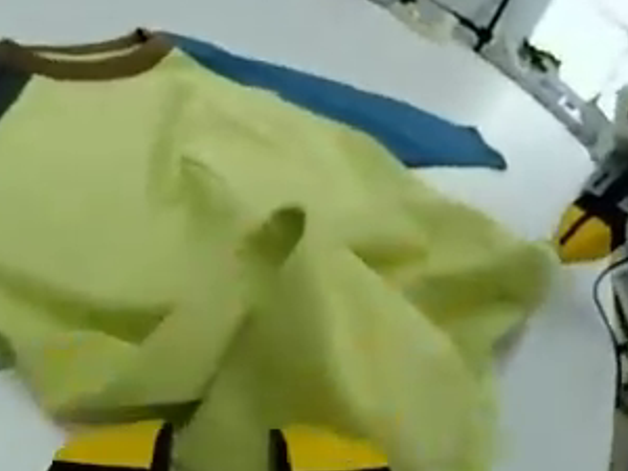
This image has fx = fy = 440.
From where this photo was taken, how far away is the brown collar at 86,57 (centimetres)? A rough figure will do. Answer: 25
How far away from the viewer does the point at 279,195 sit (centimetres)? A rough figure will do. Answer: 24
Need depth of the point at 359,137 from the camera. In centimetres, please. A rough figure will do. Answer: 34
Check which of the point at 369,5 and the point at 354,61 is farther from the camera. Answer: point at 369,5
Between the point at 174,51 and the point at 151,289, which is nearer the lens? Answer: point at 151,289
